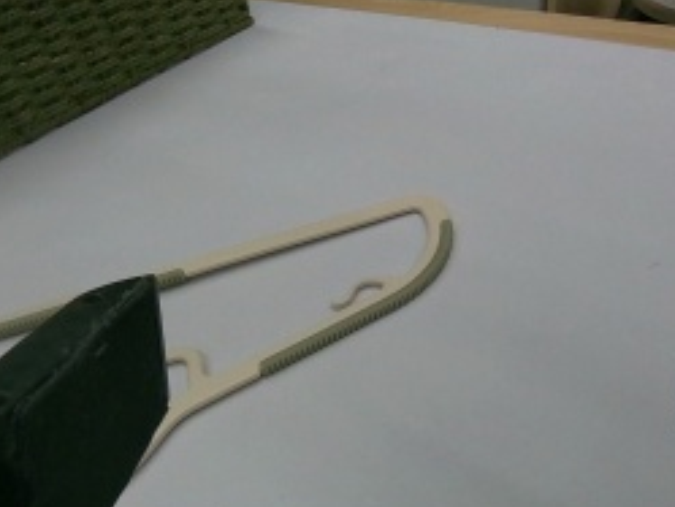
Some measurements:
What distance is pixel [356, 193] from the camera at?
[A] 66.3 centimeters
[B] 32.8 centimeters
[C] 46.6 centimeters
B
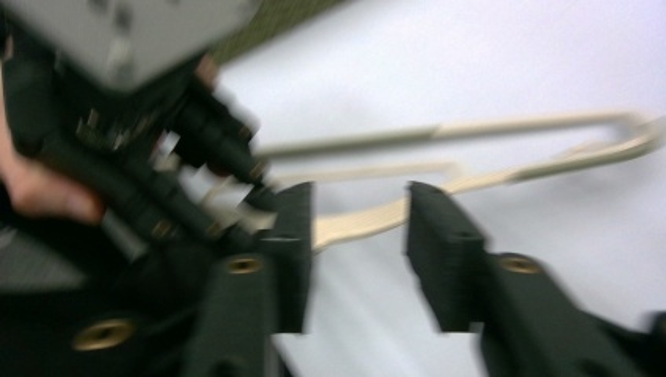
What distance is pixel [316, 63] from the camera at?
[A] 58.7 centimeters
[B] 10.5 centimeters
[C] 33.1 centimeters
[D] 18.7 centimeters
C
